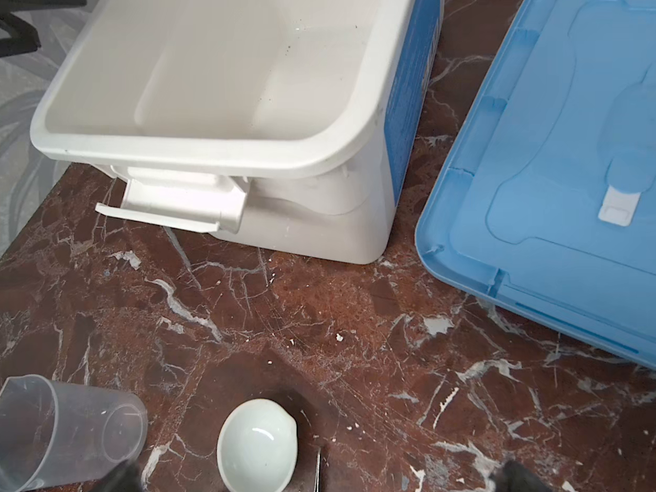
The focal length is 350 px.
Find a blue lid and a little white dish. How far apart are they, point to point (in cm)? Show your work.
Blue lid: pixel (629, 207), depth ≈ 25.1 cm
Little white dish: pixel (255, 449), depth ≈ 27.3 cm
Gap across the image ≈ 31.8 cm
Depth gap = 27.3 − 25.1 = 2.2 cm
Distance = √(gap across the image² + depth gap²) = √(31.8² + 2.2²) = 31.9 cm
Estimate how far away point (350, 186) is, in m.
0.188
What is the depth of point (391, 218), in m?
0.294
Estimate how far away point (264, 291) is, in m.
0.336
